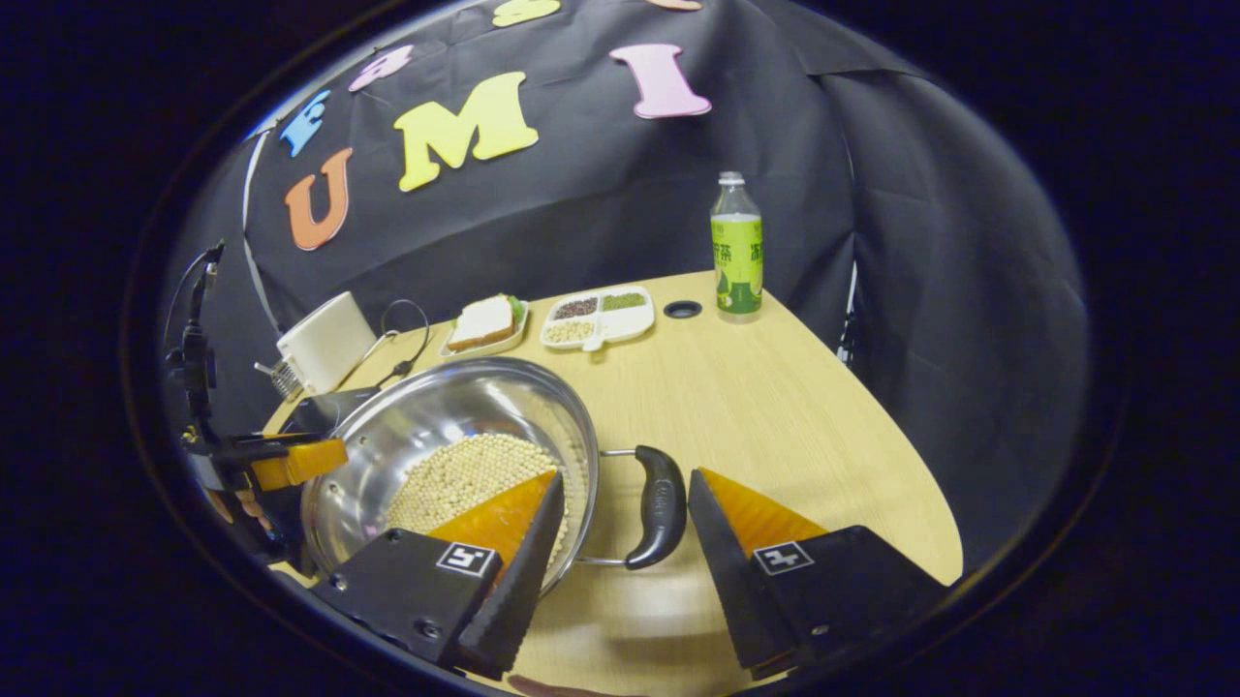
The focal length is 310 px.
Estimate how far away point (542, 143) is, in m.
0.52
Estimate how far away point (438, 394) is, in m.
0.27
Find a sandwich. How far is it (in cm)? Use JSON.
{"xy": [488, 320], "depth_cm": 47.0}
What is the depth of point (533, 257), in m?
0.67
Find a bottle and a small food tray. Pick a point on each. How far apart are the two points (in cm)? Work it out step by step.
Bottle: pixel (733, 214), depth ≈ 30.2 cm
Small food tray: pixel (608, 325), depth ≈ 42.2 cm
Difference across the image ≈ 19.6 cm
Depth difference = 42.2 - 30.2 = 12.0 cm
Straight-line distance = sqrt(difference across the image^2 + depth difference^2) = sqrt(19.6^2 + 12.0^2) = 23.0 cm
